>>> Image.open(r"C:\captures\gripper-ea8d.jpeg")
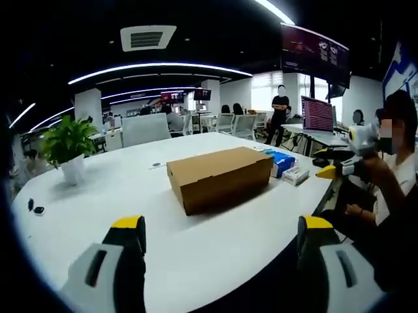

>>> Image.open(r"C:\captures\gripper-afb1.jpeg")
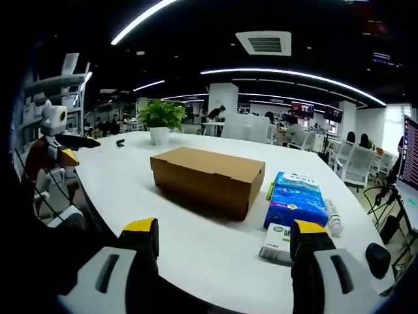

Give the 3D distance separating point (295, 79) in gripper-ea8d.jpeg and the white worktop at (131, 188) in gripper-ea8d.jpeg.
About 5061 millimeters.
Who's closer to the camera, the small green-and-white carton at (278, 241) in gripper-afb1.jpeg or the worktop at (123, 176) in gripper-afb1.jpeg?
The small green-and-white carton.
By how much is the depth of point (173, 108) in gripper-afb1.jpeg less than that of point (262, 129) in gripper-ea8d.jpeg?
3648 millimeters.
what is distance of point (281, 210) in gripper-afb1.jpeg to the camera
About 233 millimeters.
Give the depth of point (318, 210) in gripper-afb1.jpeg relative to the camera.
About 210 millimeters.
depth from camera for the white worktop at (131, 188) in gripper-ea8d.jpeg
About 414 millimeters.
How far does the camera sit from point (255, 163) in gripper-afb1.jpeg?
About 363 millimeters.
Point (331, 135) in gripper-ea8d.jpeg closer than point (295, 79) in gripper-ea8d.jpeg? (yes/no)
Yes.
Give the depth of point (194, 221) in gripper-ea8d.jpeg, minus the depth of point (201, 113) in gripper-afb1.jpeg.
-5309 millimeters.
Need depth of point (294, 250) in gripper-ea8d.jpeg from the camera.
About 207 millimeters.
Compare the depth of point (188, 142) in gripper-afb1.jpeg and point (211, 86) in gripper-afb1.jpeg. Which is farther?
Point (211, 86) in gripper-afb1.jpeg.
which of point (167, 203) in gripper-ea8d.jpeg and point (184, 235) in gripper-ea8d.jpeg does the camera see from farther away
Point (167, 203) in gripper-ea8d.jpeg.
